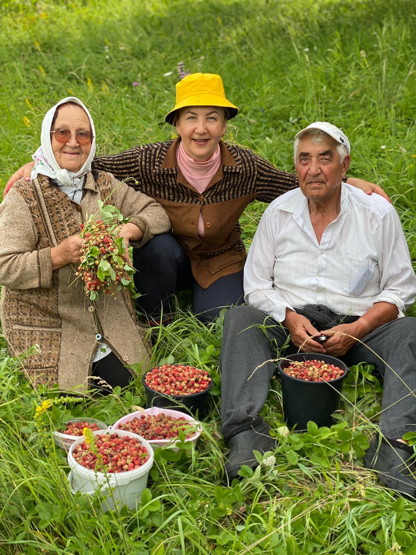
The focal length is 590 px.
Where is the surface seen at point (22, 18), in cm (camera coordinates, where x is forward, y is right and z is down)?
(916, -288, -401)

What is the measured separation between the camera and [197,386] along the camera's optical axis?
2785mm

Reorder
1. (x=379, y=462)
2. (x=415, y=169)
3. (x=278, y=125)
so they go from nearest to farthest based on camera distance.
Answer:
(x=379, y=462) → (x=415, y=169) → (x=278, y=125)

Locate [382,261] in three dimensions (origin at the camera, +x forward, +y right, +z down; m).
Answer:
(3.04, 0.89, -0.08)

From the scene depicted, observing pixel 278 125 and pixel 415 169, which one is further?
pixel 278 125

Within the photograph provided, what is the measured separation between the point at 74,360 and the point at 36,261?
56 cm

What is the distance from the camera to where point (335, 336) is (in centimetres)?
288

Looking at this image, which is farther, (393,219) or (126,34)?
(126,34)

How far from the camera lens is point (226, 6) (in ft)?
28.5

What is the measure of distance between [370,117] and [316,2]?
13.3ft

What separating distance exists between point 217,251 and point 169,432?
57.8 inches

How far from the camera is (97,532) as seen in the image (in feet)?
6.77

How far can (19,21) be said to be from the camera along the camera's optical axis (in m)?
9.07

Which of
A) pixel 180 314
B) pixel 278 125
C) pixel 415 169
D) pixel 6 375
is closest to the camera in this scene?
pixel 6 375

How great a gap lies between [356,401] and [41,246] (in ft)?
5.81

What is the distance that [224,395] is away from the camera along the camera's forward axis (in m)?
2.73

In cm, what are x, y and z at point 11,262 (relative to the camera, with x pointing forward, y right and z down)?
(283, -94, -7)

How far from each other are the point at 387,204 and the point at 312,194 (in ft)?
1.38

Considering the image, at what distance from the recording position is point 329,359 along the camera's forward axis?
2801mm

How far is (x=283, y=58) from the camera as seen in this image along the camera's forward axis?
21.2ft

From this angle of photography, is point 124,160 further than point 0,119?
No

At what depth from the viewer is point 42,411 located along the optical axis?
2.11 metres

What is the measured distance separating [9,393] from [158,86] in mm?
4343
